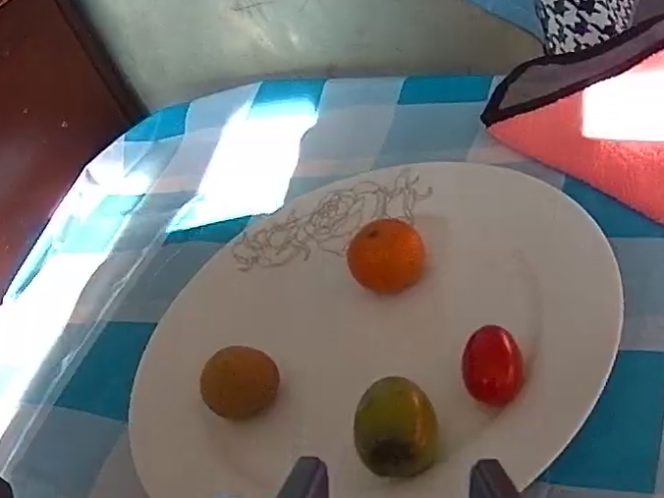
If a camera held a short fixed distance away must tile images to capture a whole object, which of the red tomato at <491, 359> or the white plate at <519, 257> would need more tiles? the white plate
Suppose the length of the yellow-green fruit at <393, 421> minus the length of the white plate at <519, 257> came out above zero. Must something have gone wrong? yes
